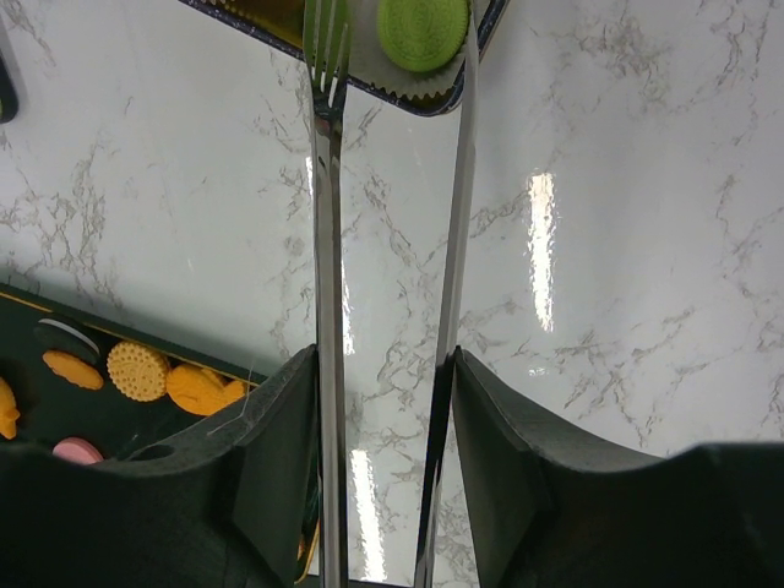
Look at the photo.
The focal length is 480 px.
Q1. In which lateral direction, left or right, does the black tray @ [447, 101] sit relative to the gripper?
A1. Right

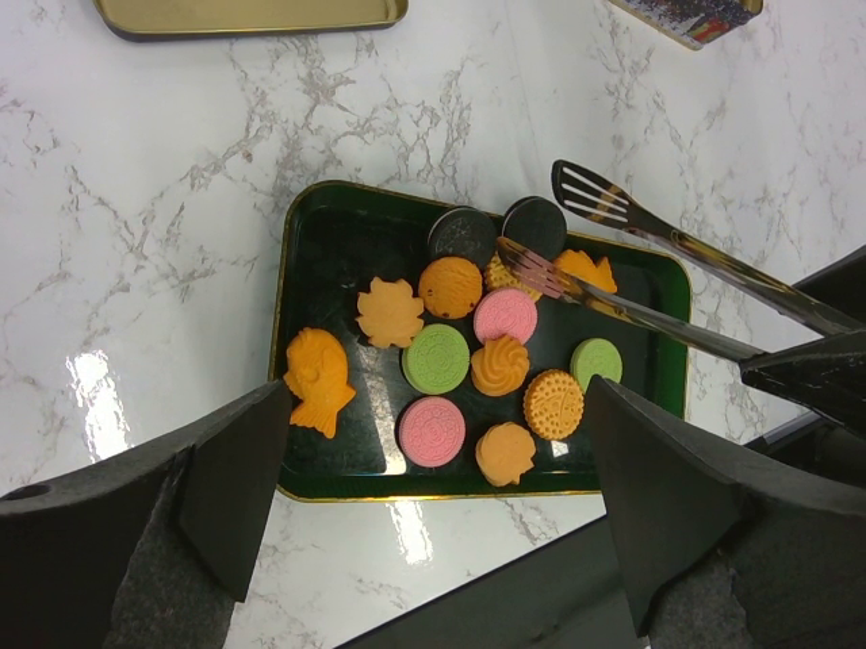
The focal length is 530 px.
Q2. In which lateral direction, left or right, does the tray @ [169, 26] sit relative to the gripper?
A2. Left

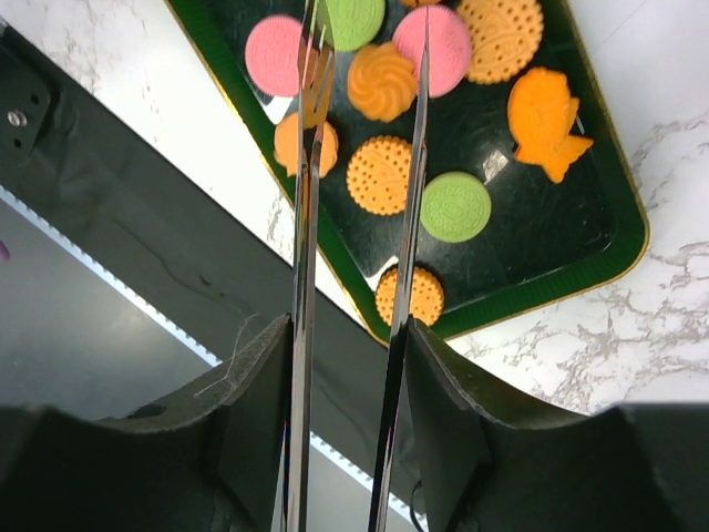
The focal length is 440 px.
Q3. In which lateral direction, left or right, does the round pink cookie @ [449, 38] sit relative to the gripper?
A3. Right

